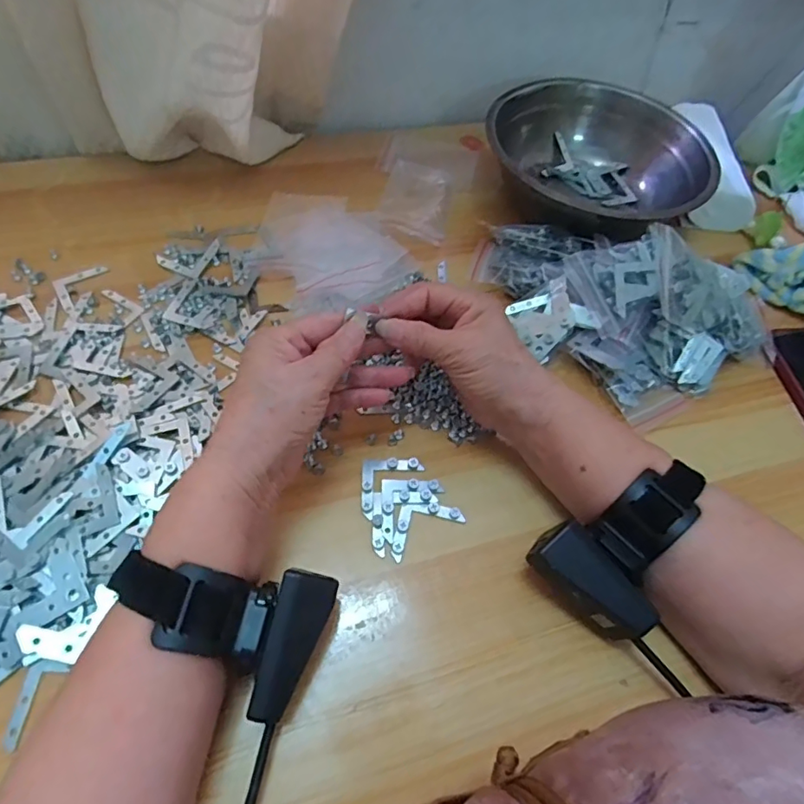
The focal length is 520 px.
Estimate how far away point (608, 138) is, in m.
0.466
